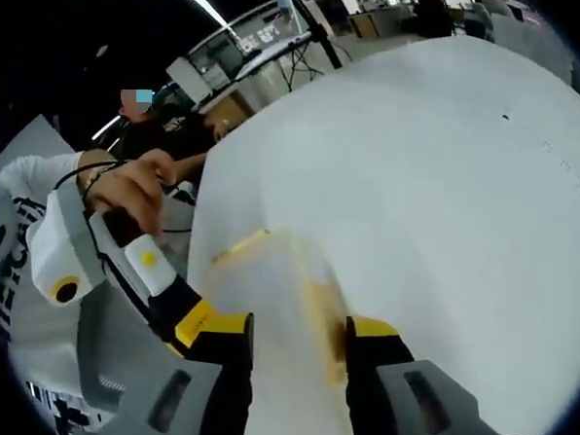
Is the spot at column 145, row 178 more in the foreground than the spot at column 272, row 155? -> yes
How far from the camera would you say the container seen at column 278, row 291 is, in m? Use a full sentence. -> From the lens, the container seen at column 278, row 291 is about 0.211m away.
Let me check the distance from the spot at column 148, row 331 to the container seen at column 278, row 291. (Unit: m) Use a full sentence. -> Going straight from the spot at column 148, row 331 to the container seen at column 278, row 291 covers 0.245m.
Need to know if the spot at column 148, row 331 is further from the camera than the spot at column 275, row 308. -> yes
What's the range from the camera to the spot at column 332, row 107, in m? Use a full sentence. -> The camera is separated from the spot at column 332, row 107 by 0.372m.
